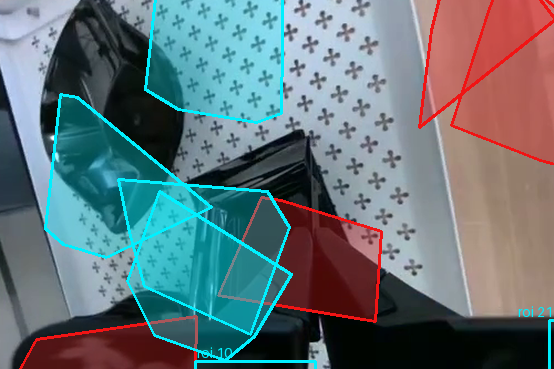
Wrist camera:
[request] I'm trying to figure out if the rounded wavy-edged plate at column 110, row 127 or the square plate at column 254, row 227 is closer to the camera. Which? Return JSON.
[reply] {"result": "square plate"}
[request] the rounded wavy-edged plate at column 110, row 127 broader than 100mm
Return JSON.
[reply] {"result": false}
